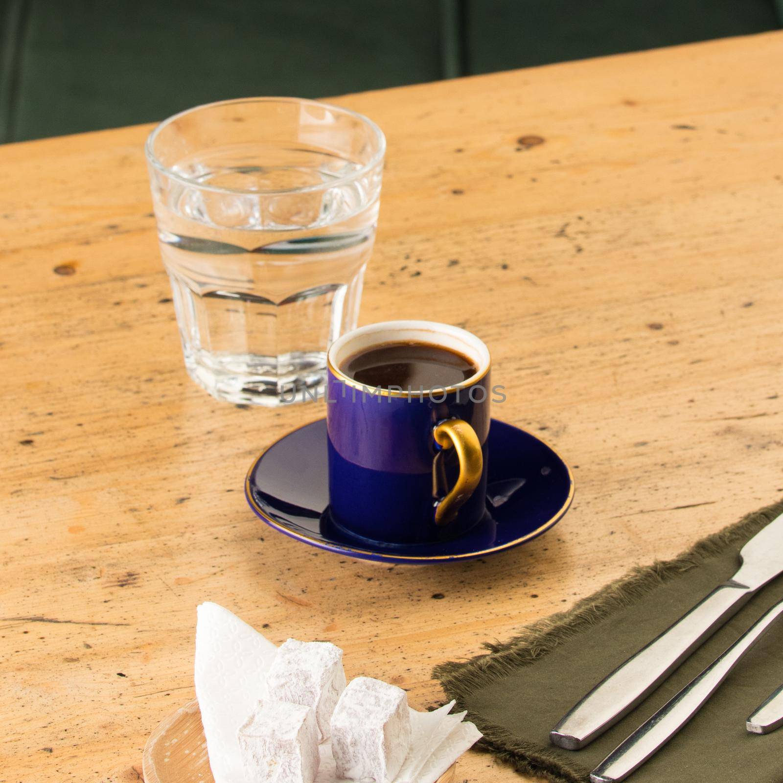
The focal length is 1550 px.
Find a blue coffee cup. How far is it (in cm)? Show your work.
Location: (408, 442)
Opposite edges: (405, 542), (411, 321)
Apparent size = √((411 − 405)² + (542 − 321)²) = 221 px
Physical size ≈ 7.4 cm
Distance from the camera = focal length × physical size / apparent size = 1550 × 7.4 / 221 = 51.9 cm
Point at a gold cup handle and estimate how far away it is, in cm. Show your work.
Location: (467, 465)
Opposite edges: (449, 521), (461, 419)
Apparent size = √((461 − 449)² + (521 − 419)²) = 103 px
Physical size ≈ 3.4 cm
Distance from the camera = focal length × physical size / apparent size = 1550 × 3.4 / 103 = 51.2 cm
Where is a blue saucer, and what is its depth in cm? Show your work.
Location: (503, 524)
Opposite edges: (245, 494), (571, 499)
Apparent size = √((571 − 245)² + (499 − 494)²) = 326 px
Physical size ≈ 11.7 cm
Distance from the camera = focal length × physical size / apparent size = 1550 × 11.7 / 326 = 55.6 cm
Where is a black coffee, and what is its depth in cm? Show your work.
Location: (409, 366)
Opposite edges: (341, 365), (476, 368)
Apparent size = √((476 − 341)² + (368 − 365)²) = 135 px
Physical size ≈ 4.7 cm
Distance from the camera = focal length × physical size / apparent size = 1550 × 4.7 / 135 = 54.0 cm
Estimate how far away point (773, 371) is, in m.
0.641
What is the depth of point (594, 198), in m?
0.791
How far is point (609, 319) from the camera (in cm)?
68.3
